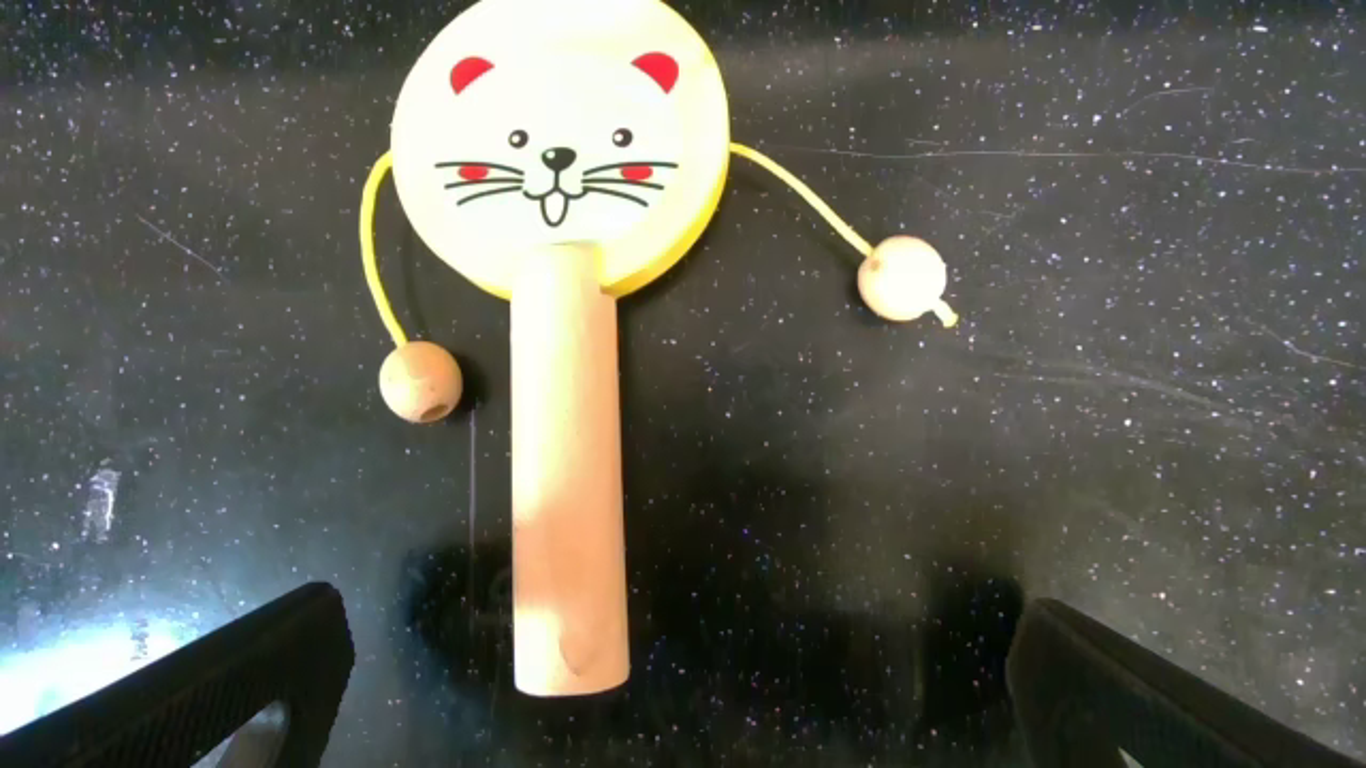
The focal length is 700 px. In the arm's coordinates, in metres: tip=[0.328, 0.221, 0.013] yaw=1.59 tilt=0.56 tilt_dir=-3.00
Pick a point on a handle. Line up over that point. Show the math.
Handle: pixel (570, 557)
Going straight down, the gripper lands at: (682, 602)
Error right in the picture ≈ -0.013 m
Error up in the picture ≈ 0.008 m
Picture right, in the arm's axes = (cos(yaw), sin(yaw)) = (cos(1.59), sin(1.59)) = (-0.019, 1.000)
Picture up, in the arm's axes = (-sin(yaw), cos(yaw)) = (-1.000, -0.019)
Move = error right × picture right + error up × picture up = -0.013 × (-0.019, 1.000) + 0.008 × (-1.000, -0.019) = (-0.008, -0.013) m
New position = tip + move = (0.328, 0.221) + (-0.008, -0.013) = (0.320, 0.208) m
Length of the move = √((-0.008)² + (-0.013)²) = 0.015 m
Lined up before the move (within 0.02 m)? 0.015 < 0.02, so yes
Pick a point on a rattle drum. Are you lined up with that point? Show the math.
Rattle drum: pixel (568, 427)
Going straight down, the gripper lands at: (682, 602)
Error right in the picture ≈ -0.014 m
Error up in the picture ≈ 0.024 m
Picture right, in the arm's axes = (cos(yaw), sin(yaw)) = (cos(1.59), sin(1.59)) = (-0.019, 1.000)
Picture up, in the arm's axes = (-sin(yaw), cos(yaw)) = (-1.000, -0.019)
Move = error right × picture right + error up × picture up = -0.014 × (-0.019, 1.000) + 0.024 × (-1.000, -0.019) = (-0.024, -0.014) m
New position = tip + move = (0.328, 0.221) + (-0.024, -0.014) = (0.304, 0.207) m
Length of the move = √((-0.024)² + (-0.014)²) = 0.028 m
Lined up (within 0.02 m)? 0.028 ≥ 0.02, so no
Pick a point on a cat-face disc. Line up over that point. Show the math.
Cat-face disc: pixel (560, 148)
Going straight down, the gripper lands at: (682, 602)
Error right in the picture ≈ -0.015 m
Error up in the picture ≈ 0.059 m
Picture right, in the arm's axes = (cos(yaw), sin(yaw)) = (cos(1.59), sin(1.59)) = (-0.019, 1.000)
Picture up, in the arm's axes = (-sin(yaw), cos(yaw)) = (-1.000, -0.019)
Move = error right × picture right + error up × picture up = -0.015 × (-0.019, 1.000) + 0.059 × (-1.000, -0.019) = (-0.059, -0.016) m
New position = tip + move = (0.328, 0.221) + (-0.059, -0.016) = (0.269, 0.205) m
Length of the move = √((-0.059)² + (-0.016)²) = 0.061 m
Lined up before the move (within 0.02 m)? 0.061 ≥ 0.02, so no
